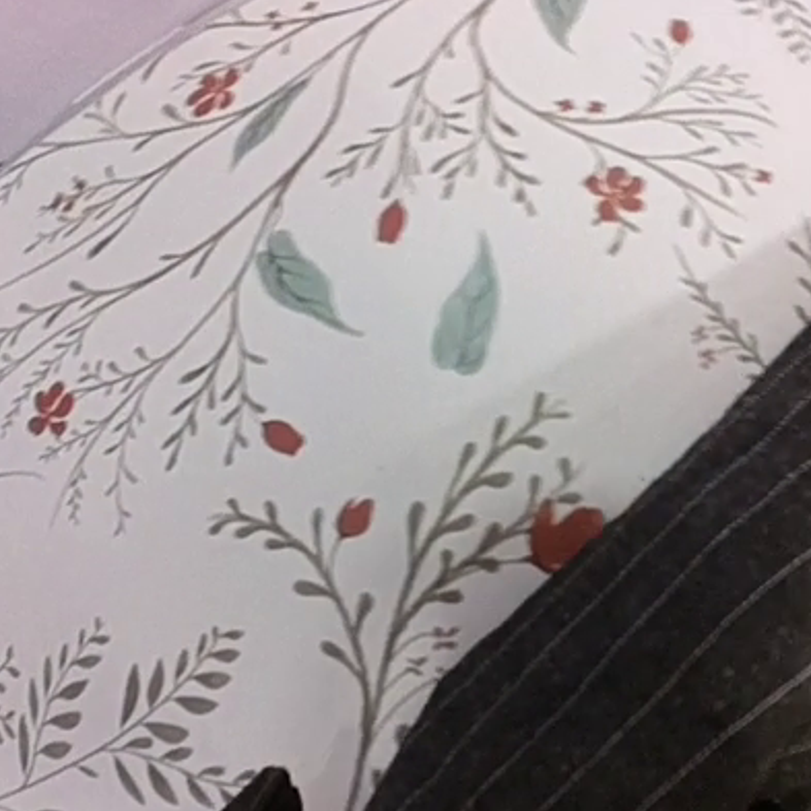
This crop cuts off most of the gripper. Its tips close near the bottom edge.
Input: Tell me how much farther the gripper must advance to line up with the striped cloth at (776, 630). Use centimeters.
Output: 1.4 centimeters
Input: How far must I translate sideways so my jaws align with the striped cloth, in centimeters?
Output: Right by 4.1 centimeters
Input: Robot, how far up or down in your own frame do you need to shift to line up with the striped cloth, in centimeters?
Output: Up by 2.0 centimeters
